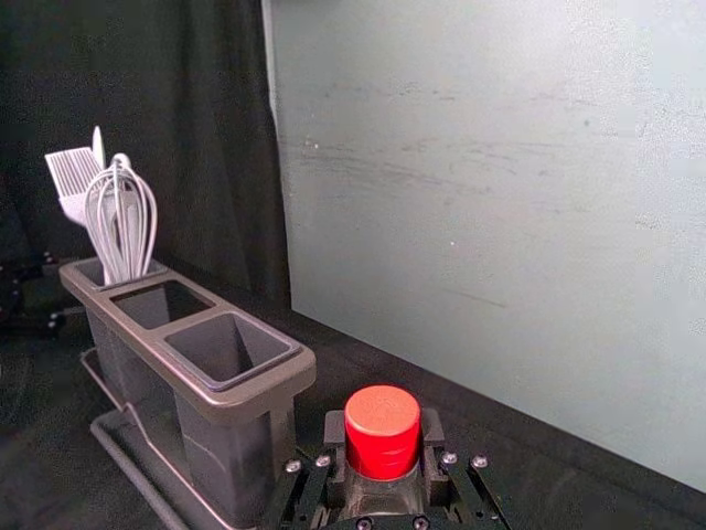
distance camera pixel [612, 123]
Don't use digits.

Five hundred fifty-six millimetres.

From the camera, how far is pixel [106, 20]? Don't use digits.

Seven hundred forty-one millimetres.

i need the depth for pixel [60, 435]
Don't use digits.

Three hundred eighty-four millimetres.

